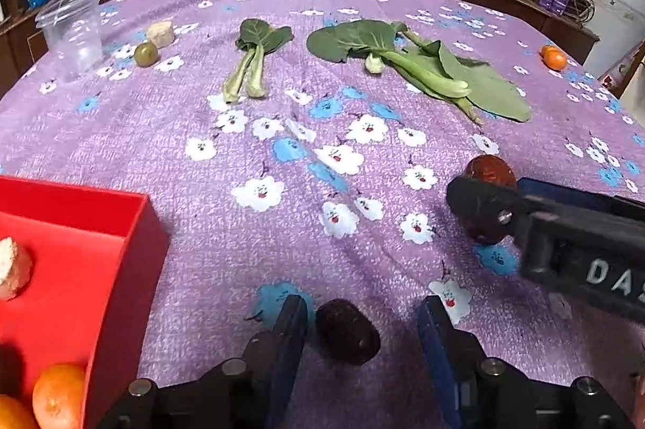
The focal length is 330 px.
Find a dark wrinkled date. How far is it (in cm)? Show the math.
Location: (347, 331)
Edges: (322, 303), (368, 362)
Apparent size = sqrt((368 - 322)^2 + (362 - 303)^2) = 75 px
True size ≈ 2.7 cm
Distance from the camera = focal length * true size / apparent size = 330 * 2.7 / 75 = 11.9 cm
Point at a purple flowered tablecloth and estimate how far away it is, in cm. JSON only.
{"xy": [285, 157], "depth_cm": 16.8}
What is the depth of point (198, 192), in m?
0.151
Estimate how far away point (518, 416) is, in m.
0.053
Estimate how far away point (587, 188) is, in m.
0.219
